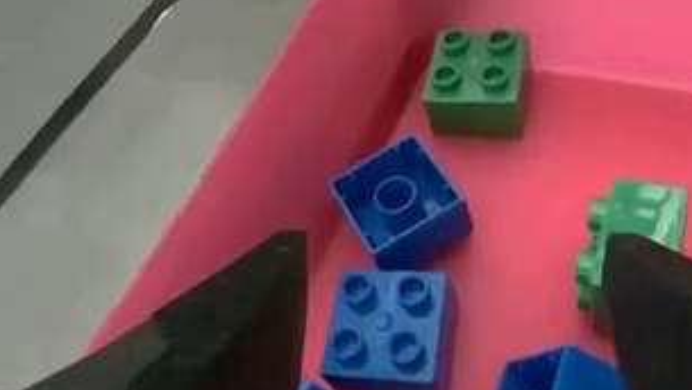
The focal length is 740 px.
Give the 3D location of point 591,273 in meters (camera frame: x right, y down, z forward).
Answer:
(0.062, 0.019, 0.185)

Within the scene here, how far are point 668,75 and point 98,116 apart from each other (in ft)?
5.10

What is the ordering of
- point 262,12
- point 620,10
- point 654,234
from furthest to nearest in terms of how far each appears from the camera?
point 262,12 → point 620,10 → point 654,234

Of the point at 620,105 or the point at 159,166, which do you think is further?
the point at 159,166

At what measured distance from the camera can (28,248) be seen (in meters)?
1.49

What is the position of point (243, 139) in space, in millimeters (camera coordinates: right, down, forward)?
(-28, -15, 201)

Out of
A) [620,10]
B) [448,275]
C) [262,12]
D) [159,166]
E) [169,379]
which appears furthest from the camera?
[262,12]

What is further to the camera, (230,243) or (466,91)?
(466,91)

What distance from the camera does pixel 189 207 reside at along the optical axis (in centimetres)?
18.8

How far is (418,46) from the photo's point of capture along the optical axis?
0.26m

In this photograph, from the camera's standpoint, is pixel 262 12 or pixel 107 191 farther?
pixel 262 12

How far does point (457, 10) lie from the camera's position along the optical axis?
0.26m

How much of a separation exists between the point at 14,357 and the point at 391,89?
1293 millimetres

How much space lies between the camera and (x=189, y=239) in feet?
0.62

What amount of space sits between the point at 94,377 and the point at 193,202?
0.12m

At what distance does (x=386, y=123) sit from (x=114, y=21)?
5.673 ft

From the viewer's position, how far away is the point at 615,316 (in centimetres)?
9.9

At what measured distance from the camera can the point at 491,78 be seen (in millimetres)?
240

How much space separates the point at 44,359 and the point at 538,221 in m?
1.28

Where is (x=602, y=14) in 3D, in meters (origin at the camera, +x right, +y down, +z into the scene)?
(0.084, -0.059, 0.234)

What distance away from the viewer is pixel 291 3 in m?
1.67

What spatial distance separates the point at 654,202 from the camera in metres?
0.18

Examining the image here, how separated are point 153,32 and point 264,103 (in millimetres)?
1651
